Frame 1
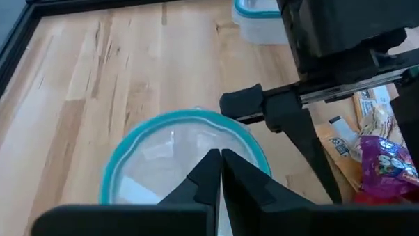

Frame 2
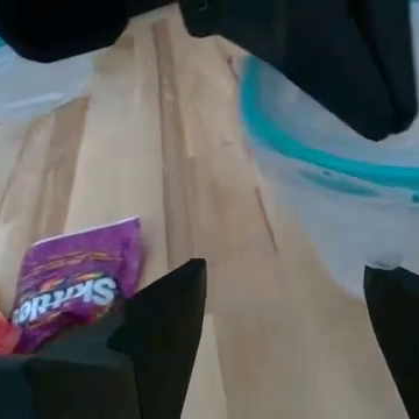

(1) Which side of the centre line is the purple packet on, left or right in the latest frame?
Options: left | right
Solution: left
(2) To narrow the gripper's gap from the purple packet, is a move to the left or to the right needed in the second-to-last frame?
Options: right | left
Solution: right
